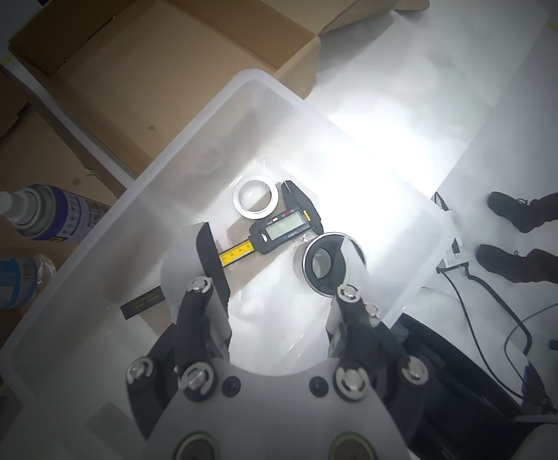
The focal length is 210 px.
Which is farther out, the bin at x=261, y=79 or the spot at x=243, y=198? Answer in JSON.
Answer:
{"estimate": "spot at x=243, y=198"}
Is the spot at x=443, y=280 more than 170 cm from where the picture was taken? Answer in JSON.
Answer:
{"estimate": false}
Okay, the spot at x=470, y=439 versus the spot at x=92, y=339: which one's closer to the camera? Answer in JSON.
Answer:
{"estimate": "spot at x=92, y=339"}
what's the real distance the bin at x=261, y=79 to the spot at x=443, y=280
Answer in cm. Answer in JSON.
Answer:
{"estimate_cm": 107.6}
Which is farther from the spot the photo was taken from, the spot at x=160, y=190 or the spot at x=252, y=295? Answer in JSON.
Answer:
{"estimate": "spot at x=252, y=295"}
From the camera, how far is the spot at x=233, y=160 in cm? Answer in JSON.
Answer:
{"estimate_cm": 21.1}
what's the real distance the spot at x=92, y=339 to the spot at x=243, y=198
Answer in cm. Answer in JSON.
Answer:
{"estimate_cm": 22.9}
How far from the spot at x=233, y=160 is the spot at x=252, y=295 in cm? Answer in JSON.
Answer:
{"estimate_cm": 14.3}
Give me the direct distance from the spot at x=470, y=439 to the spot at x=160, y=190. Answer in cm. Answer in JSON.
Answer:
{"estimate_cm": 86.0}
